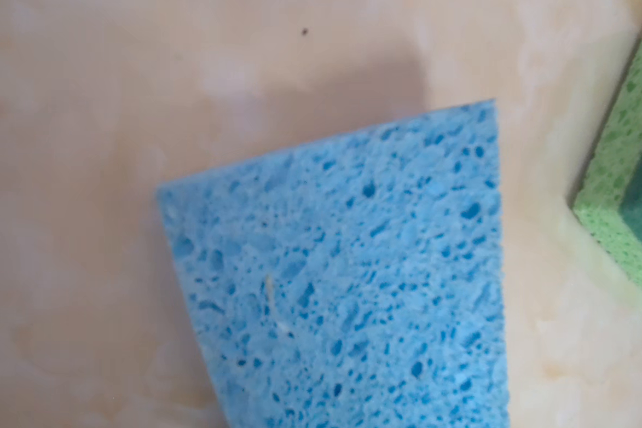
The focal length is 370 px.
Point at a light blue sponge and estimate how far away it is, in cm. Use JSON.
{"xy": [335, 242], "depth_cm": 7.7}
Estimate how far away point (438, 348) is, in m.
0.088
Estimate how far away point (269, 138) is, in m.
0.083
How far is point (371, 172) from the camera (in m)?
0.076
